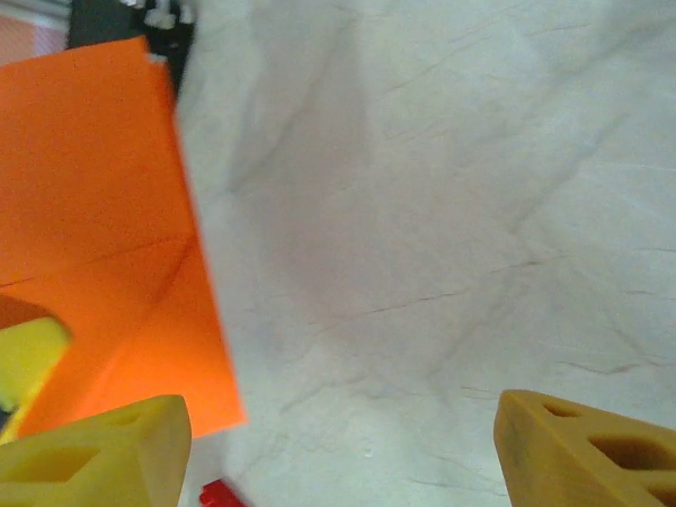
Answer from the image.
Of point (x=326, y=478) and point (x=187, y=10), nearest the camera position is point (x=326, y=478).
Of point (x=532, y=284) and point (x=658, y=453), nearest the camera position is point (x=658, y=453).
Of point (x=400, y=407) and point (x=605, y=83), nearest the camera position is point (x=605, y=83).
